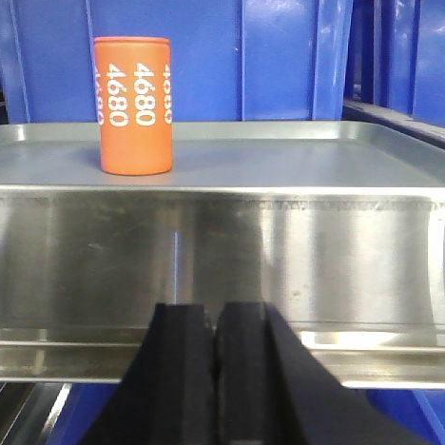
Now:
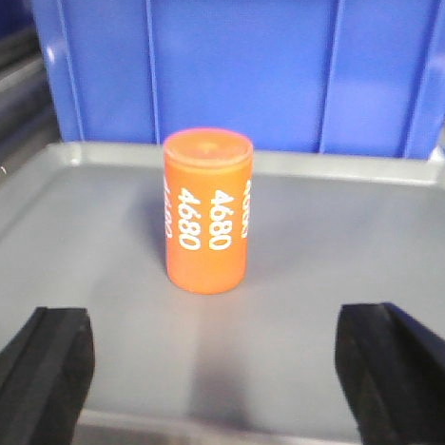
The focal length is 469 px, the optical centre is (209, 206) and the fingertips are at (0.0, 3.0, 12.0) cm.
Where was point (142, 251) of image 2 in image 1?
[81, 165]
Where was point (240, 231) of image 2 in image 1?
[163, 113]
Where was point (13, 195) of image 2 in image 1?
out of view
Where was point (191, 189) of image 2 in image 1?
[117, 62]
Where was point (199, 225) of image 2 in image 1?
[125, 99]
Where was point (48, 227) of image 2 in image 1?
out of view
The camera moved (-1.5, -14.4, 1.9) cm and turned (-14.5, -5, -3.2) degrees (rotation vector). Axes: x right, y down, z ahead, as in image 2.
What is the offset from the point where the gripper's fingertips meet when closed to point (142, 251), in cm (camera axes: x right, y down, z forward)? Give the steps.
In image 1: (81, 165)
Lens distortion: small
Corrected for the turn = (81, 165) rotated by (14.5, 5, 3.2) degrees = (124, 36)
Shift in y = 36 − 251 = -215 px
Pixels from centre = 36 − 206 = -170 px
Depth = (focal length × move down − pixels from centre × move ahead) ÷ shift = (469 × (-14.4) − (-170) × 1.9) ÷ (-215) = (-6753.6 − (-323)) ÷ (-215) = -6430.6 ÷ (-215) = 29.9 cm
Right of the camera = (x − centre x) × depth ÷ focal length = (142 − 209) × 29.9 ÷ 469 = -4.3 cm
Down from the camera = (y − centre y) × depth ÷ focal length = (251 − 206) × 29.9 ÷ 469 = 2.9 cm
From the fingertips = (right, down, depth) − fingertips = (-4.3, 2.9, 29.9) − (0.0, 3.0, 12.0) = (-4.3, -0.1, 17.9) cm
Would closing now pinch that exact spot? no
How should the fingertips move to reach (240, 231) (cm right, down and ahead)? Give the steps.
In image 1: (163, 113)
Lens distortion: small
Corrected for the turn = (163, 113) rotated by (14.5, 5, 3.2) degrees = (211, -21)
Shift in y = -21 − 231 = -252 px
Pixels from centre = -21 − 206 = -227 px
Depth = (focal length × move down − pixels from centre × move ahead) ÷ shift = (469 × (-14.4) − (-227) × 1.9) ÷ (-252) = (-6753.6 − (-431.3)) ÷ (-252) = -6322.3 ÷ (-252) = 25.1 cm
Right of the camera = (x − centre x) × depth ÷ focal length = (240 − 209) × 25.1 ÷ 469 = 1.7 cm
Down from the camera = (y − centre y) × depth ÷ focal length = (231 − 206) × 25.1 ÷ 469 = 1.3 cm
From the fingertips = (right, down, depth) − fingertips = (1.7, 1.3, 25.1) − (0.0, 3.0, 12.0) = (1.7, -1.7, 13.1) cm
Would closing now pinch that exact spot? no
